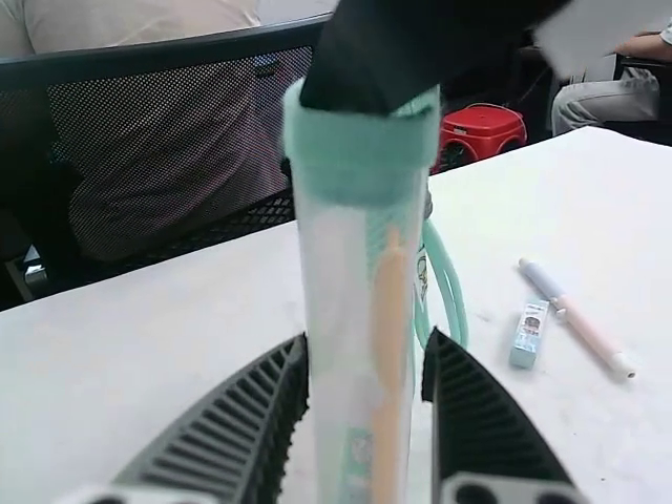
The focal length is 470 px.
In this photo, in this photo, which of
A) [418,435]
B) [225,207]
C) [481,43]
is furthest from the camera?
[225,207]

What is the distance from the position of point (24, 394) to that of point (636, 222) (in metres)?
0.574

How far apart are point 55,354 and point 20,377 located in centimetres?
3.0

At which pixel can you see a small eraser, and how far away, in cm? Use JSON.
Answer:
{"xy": [528, 334], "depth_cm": 33.8}

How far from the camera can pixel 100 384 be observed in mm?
369

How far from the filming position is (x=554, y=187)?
57.9 centimetres

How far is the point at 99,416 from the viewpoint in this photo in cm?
34.0

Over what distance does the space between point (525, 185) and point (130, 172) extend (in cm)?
55.0

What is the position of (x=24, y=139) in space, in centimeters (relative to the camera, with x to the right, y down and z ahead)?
(-40.3, -14.5, 61.2)

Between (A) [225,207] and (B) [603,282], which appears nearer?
(B) [603,282]

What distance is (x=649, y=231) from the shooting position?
463mm

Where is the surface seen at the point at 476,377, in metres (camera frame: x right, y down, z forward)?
(0.034, 0.030, 0.115)

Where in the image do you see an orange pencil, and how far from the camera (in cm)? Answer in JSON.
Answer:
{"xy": [389, 348], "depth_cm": 11.8}

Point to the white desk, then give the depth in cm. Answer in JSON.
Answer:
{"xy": [158, 315], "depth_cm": 44.2}

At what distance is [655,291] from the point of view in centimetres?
38.2

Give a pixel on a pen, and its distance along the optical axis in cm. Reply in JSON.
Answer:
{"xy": [579, 323], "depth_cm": 34.9}

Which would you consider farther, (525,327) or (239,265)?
(239,265)

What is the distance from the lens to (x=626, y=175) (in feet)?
1.910

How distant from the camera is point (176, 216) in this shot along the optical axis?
763mm

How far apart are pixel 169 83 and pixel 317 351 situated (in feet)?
2.035

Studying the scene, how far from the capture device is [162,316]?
0.440m
